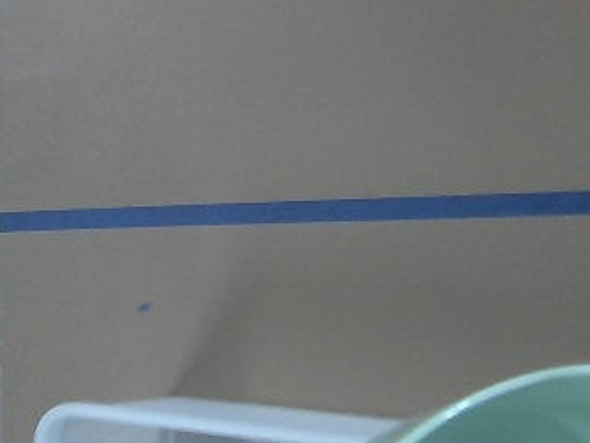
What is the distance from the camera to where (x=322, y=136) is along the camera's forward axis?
0.395m

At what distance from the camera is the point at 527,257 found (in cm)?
37.4

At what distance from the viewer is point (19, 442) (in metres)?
0.414

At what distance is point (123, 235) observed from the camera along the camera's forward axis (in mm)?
411

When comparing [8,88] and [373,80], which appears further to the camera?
[8,88]

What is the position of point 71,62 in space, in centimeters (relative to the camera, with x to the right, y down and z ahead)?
(-11.1, -8.0, 42.3)

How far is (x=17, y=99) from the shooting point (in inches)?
16.82

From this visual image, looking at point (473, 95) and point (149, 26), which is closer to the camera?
point (473, 95)

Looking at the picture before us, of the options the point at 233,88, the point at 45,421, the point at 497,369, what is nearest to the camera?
the point at 45,421

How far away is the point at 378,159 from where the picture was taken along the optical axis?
1.278 ft

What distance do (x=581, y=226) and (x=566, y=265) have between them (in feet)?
0.056

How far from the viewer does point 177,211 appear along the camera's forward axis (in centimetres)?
40.7

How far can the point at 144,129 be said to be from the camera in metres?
0.413

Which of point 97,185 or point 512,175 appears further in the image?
point 97,185

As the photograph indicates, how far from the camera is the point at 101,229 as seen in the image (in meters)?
0.414

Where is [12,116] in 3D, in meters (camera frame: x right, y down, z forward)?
(-0.144, -0.054, 0.427)

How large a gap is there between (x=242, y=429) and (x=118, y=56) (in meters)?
0.211

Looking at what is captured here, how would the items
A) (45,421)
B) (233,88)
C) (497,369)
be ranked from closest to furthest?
1. (45,421)
2. (497,369)
3. (233,88)

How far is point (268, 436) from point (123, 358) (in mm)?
145

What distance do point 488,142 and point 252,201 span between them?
0.348ft

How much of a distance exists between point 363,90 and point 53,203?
0.161 metres

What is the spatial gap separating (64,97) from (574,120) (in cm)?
23.5

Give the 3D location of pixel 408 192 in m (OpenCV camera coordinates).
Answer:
(0.049, -0.013, 0.386)
